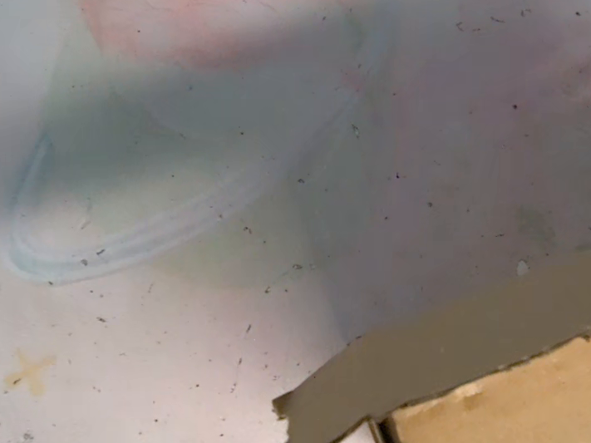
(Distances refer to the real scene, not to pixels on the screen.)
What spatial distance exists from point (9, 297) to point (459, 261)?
0.827ft

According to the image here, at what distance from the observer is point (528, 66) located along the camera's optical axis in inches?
15.38

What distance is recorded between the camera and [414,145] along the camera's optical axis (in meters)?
0.36

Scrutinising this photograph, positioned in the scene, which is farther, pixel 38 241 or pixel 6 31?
pixel 6 31

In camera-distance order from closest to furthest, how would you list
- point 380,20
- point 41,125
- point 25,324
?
point 25,324 < point 41,125 < point 380,20

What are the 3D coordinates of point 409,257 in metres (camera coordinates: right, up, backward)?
(0.073, -0.023, -0.343)

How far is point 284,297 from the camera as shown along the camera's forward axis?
1.066 ft

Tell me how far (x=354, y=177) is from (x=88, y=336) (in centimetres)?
17.0

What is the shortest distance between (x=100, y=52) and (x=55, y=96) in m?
0.03

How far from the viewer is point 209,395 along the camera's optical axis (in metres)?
0.31

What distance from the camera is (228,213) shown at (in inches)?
13.07

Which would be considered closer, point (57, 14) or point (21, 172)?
point (21, 172)

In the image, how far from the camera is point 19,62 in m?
0.33

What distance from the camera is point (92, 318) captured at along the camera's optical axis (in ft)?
1.01

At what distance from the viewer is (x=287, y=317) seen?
0.32 m

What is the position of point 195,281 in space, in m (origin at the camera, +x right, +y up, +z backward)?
(-0.052, -0.033, -0.320)

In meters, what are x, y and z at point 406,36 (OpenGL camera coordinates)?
(0.077, 0.113, -0.379)

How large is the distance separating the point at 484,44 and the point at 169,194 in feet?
0.77

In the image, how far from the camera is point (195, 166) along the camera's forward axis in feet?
1.10

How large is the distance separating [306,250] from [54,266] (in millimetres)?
133

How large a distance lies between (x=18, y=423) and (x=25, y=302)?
0.06 meters

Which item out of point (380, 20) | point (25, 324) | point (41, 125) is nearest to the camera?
point (25, 324)
